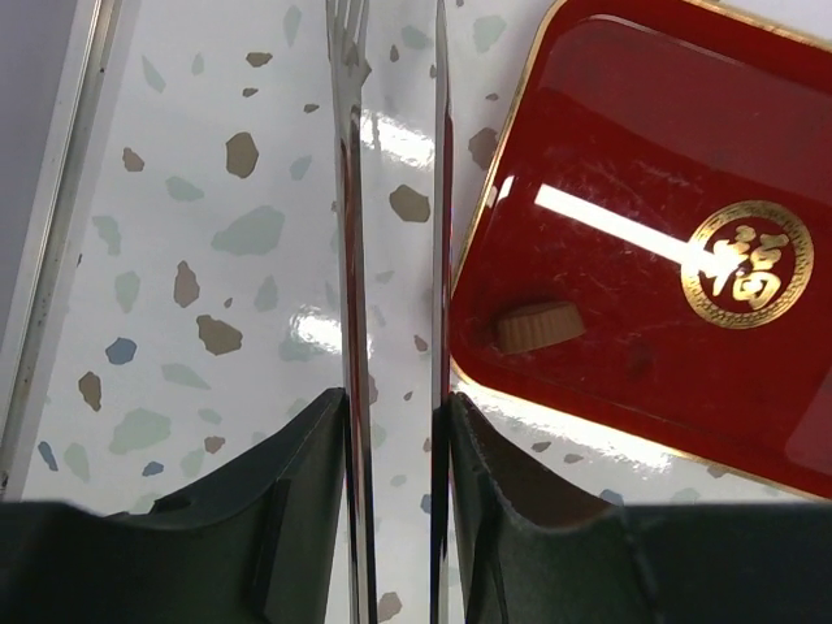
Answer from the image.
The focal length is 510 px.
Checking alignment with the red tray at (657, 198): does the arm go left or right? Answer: Right
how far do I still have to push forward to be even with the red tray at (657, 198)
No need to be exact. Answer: 10 cm
